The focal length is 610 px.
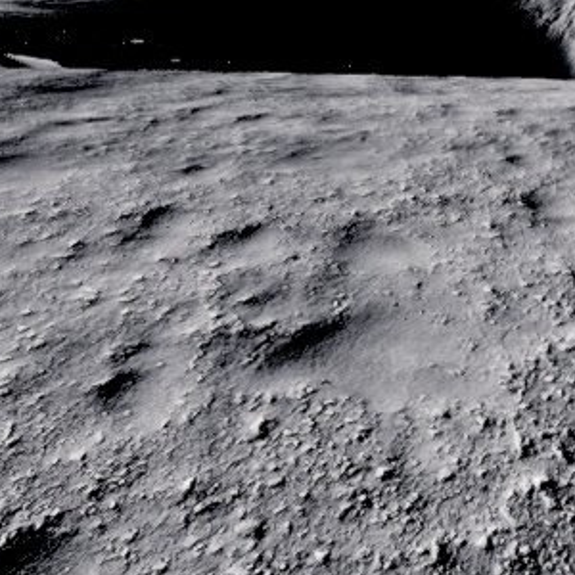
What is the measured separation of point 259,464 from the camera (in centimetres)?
362

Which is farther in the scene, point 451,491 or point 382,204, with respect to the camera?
point 382,204

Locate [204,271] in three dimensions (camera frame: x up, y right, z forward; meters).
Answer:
(0.14, -0.71, 5.63)

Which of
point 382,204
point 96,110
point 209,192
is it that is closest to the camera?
point 382,204

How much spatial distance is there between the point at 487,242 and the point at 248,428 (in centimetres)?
321

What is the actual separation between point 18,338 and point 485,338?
11.5 feet

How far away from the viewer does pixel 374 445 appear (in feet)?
12.0

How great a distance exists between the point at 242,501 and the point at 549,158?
6386 millimetres

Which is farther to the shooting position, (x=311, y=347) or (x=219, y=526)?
(x=311, y=347)

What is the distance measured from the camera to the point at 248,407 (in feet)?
13.3

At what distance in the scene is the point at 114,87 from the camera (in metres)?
12.0

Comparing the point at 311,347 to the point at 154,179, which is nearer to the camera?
the point at 311,347

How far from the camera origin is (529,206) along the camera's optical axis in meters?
6.48

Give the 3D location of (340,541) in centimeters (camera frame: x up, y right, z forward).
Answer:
(-130, 28, 313)

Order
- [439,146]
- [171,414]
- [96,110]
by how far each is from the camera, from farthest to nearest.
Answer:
1. [96,110]
2. [439,146]
3. [171,414]

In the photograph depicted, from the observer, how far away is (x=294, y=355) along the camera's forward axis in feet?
14.7

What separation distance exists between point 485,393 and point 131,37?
260 ft

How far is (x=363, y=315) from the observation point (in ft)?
16.0

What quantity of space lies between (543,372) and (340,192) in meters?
3.58

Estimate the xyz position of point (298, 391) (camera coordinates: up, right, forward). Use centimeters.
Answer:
(-70, 9, 414)

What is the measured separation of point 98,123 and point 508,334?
740 centimetres

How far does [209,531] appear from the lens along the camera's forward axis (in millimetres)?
3263

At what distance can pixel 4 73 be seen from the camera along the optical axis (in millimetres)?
12891
